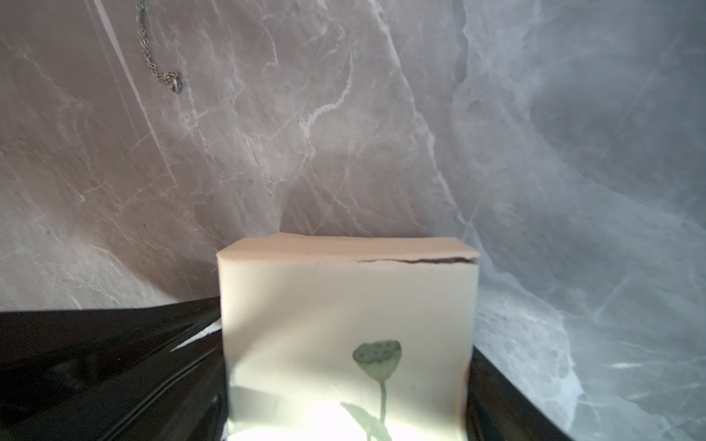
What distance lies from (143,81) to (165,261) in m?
0.098

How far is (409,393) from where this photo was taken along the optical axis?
3.12 inches

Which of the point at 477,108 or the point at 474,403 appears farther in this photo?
the point at 477,108

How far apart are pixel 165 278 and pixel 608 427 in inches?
9.80

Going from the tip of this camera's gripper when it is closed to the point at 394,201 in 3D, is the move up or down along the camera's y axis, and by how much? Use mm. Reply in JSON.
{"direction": "up", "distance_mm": 57}

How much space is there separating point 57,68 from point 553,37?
0.865ft

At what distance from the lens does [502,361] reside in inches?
4.91

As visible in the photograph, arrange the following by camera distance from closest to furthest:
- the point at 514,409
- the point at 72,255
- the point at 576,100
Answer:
1. the point at 514,409
2. the point at 576,100
3. the point at 72,255

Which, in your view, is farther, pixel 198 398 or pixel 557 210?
pixel 557 210

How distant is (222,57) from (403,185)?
11.3 cm

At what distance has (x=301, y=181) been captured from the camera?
131 mm

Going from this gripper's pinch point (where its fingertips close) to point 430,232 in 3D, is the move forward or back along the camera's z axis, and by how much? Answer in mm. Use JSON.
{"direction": "forward", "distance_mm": 28}

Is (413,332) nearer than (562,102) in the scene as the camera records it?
Yes

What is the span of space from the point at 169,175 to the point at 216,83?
0.184 ft

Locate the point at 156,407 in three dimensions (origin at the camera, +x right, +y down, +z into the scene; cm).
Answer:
(-5.0, 4.7, 6.5)

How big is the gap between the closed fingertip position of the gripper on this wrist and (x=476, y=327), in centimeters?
7.2

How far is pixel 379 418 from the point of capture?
0.265ft

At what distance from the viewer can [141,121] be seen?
0.142m

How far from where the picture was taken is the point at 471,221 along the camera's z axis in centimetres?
11.9

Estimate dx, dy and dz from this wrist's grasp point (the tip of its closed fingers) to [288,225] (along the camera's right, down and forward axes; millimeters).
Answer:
(-32, -46, 40)

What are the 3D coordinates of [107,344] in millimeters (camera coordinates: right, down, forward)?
(-90, 46, 93)

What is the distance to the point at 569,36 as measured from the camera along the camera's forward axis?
0.103 m

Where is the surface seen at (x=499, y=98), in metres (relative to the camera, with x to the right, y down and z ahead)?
(0.069, -0.049, 0.110)

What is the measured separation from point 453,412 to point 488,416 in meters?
0.010

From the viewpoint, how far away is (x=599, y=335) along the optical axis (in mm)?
115

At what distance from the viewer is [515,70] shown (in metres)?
0.108

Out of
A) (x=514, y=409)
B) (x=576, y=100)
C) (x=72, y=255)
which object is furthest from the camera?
(x=72, y=255)
